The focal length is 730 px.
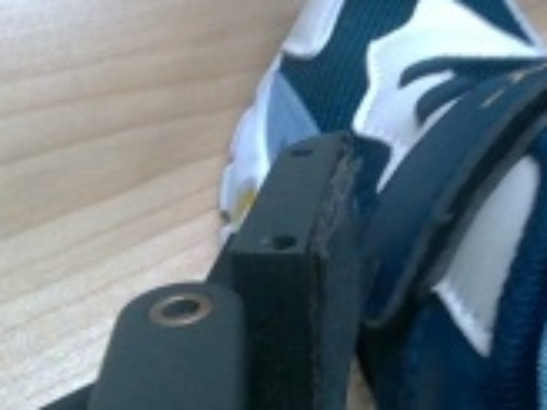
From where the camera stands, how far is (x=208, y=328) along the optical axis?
0.07m

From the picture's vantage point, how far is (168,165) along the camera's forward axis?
0.651ft

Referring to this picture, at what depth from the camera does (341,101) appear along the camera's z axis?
0.15 meters

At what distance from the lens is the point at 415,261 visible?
0.10 m

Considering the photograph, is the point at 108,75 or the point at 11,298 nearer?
the point at 11,298

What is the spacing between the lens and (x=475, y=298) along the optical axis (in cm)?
8.8

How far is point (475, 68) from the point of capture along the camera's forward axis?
0.15 meters

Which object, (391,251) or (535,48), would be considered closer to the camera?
(391,251)

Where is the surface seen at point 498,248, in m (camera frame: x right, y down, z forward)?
(0.028, 0.006, 0.089)

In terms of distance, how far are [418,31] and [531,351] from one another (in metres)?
0.11

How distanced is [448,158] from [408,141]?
0.03m

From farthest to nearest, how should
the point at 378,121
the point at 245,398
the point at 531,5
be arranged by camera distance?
the point at 531,5
the point at 378,121
the point at 245,398

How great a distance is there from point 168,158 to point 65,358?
59 mm

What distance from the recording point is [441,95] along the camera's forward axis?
137mm

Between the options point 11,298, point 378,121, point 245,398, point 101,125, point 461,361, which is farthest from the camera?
point 101,125

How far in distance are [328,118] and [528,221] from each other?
7.3 cm

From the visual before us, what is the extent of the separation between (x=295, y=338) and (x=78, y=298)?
10.5 cm

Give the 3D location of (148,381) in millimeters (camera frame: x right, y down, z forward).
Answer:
(-10, 15, 67)

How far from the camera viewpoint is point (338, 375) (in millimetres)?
87

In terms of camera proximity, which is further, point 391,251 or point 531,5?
point 531,5

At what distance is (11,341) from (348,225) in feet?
0.33

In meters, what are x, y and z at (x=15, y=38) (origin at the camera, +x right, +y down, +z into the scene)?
(-0.068, -0.045, 0.216)

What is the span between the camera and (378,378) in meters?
0.09
